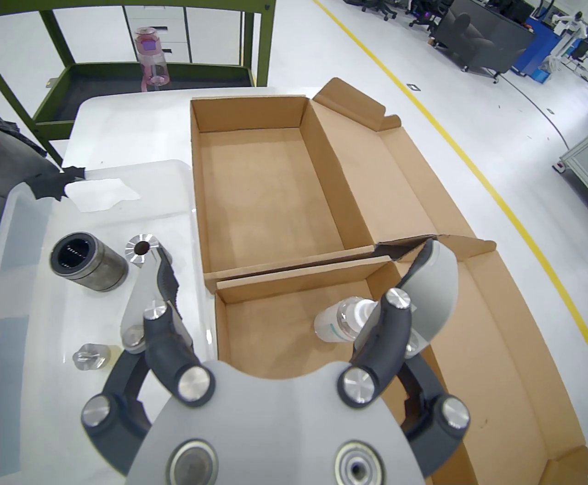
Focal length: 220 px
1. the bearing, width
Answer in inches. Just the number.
2.2
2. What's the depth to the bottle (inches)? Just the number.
8.0
